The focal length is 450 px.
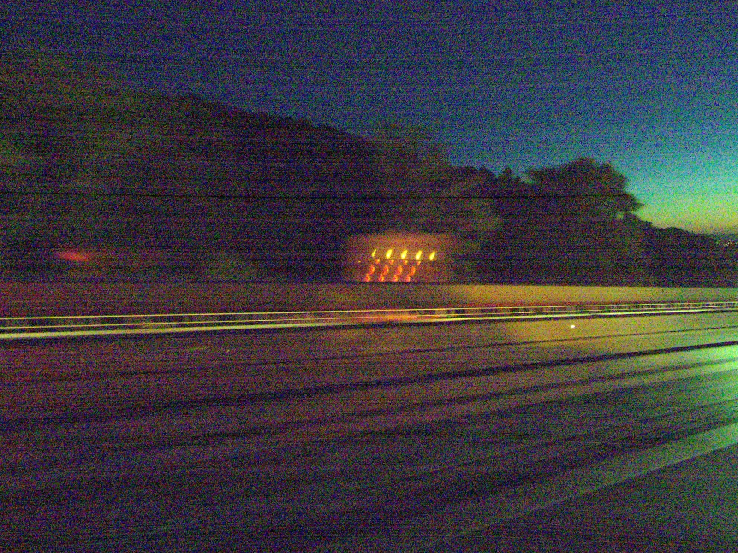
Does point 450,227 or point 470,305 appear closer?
point 470,305

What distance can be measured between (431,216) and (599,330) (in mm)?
34836

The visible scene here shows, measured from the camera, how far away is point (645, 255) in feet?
190

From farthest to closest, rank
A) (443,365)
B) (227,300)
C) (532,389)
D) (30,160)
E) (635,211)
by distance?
(635,211) → (30,160) → (532,389) → (443,365) → (227,300)

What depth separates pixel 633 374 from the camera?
4.67 metres

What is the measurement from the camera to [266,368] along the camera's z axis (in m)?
2.83

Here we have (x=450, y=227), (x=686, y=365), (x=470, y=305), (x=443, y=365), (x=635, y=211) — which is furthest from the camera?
(x=635, y=211)

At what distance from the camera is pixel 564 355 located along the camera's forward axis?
13.7 feet

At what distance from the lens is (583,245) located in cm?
5494

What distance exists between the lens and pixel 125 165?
119 feet

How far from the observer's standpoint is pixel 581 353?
4.28m

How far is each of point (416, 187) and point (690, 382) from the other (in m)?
38.2

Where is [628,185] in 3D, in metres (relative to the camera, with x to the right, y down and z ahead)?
(35.13, -11.79, 60.67)

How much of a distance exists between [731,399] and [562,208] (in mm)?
51980

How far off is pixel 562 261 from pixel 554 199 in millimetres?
8438

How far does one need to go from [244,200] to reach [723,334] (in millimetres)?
48418

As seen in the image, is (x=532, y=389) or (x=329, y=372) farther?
(x=532, y=389)

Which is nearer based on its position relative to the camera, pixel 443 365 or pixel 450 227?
pixel 443 365

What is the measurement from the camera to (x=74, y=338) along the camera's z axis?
7.78ft

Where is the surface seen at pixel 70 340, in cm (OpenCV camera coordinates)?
(-156, 32, 241)

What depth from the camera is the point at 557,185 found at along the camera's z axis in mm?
55338

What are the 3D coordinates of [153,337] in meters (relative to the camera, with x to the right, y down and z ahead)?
(-1.22, 0.33, 2.61)

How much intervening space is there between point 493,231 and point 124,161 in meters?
31.6
